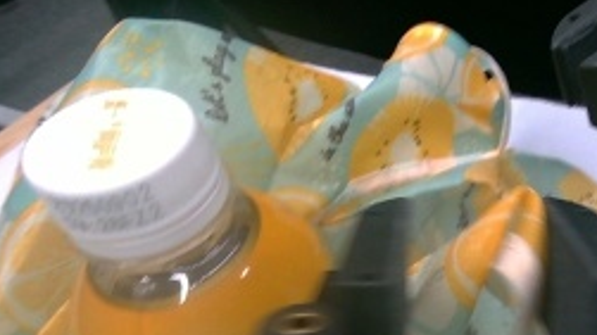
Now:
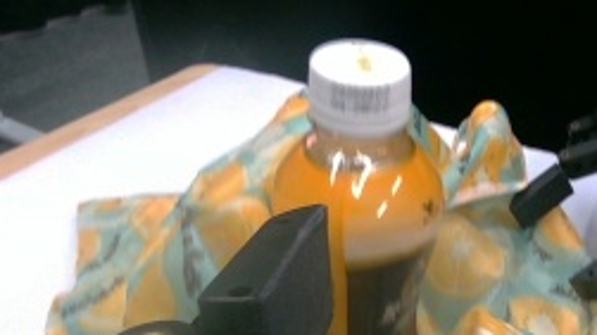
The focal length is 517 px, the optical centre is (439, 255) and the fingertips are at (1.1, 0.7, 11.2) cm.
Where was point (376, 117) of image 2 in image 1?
[153, 227]
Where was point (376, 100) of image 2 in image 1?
[135, 210]
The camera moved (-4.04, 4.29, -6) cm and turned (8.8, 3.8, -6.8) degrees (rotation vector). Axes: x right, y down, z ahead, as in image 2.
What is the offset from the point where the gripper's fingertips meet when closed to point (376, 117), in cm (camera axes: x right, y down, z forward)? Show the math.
In image 1: (153, 227)
Lens distortion: small
With the camera's turn undone = (153, 227) rotated by (-8.8, -3.8, 6.8) degrees = (108, 270)
Shift in x = 108 - 376 = -268 px
Pixels from centre = 108 - 439 = -331 px
Depth = (focal length × move right - pixels from centre × move ahead) / shift = (517 × (-4.04) - (-331) × (-6)) / (-268) = (-2088.68 - 1986) / (-268) = -4074.68 / (-268) = 15.2 cm
Right of the camera = (x - centre x) × depth / focal length = (376 - 439) × 15.2 / 517 = -1.9 cm
Down from the camera = (y - centre y) × depth / focal length = (117 - 255) × 15.2 / 517 = -4.1 cm
Offset = (right, down, depth) - fingertips = (-1.9, -4.1, 15.2) - (1.1, 0.7, 11.2) = (-3.0, -4.8, 4.0) cm
Between the fingers? no
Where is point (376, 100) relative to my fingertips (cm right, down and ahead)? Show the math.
In image 1: (135, 210)
Lens distortion: small
With the camera's turn undone = (135, 210) rotated by (-8.8, -3.8, 6.8) degrees = (92, 250)
Shift in x = 92 - 376 = -284 px
Pixels from centre = 92 - 439 = -347 px
Depth = (focal length × move right - pixels from centre × move ahead) / shift = (517 × (-4.04) - (-347) × (-6)) / (-284) = (-2088.68 - 2082) / (-284) = -4170.68 / (-284) = 14.7 cm
Right of the camera = (x - centre x) × depth / focal length = (376 - 439) × 14.7 / 517 = -1.8 cm
Down from the camera = (y - centre y) × depth / focal length = (100 - 255) × 14.7 / 517 = -4.4 cm
Offset = (right, down, depth) - fingertips = (-1.8, -4.4, 14.7) - (1.1, 0.7, 11.2) = (-2.9, -5.1, 3.5) cm
Between the fingers? no
